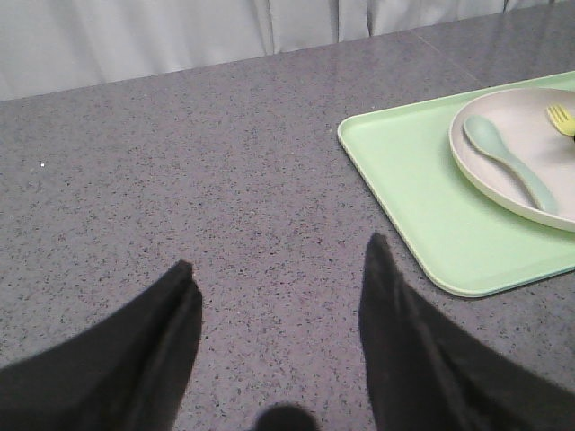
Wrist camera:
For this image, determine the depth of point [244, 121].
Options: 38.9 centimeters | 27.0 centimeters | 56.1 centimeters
56.1 centimeters

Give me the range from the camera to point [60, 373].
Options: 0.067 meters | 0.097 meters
0.067 meters

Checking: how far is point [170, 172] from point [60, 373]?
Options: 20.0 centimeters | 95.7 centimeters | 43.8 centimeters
43.8 centimeters

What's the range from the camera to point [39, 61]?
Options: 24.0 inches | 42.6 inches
24.0 inches

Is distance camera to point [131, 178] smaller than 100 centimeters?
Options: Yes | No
Yes

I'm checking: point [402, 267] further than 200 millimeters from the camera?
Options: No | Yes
Yes

